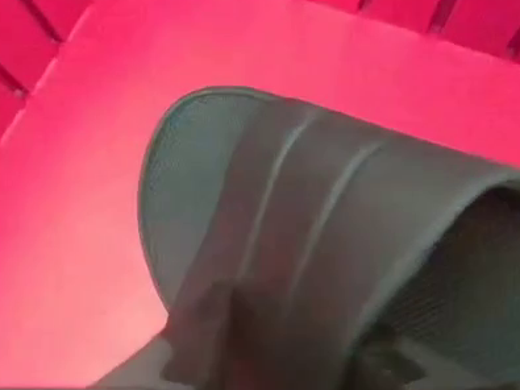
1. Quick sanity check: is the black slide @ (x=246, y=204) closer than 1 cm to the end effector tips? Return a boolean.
false
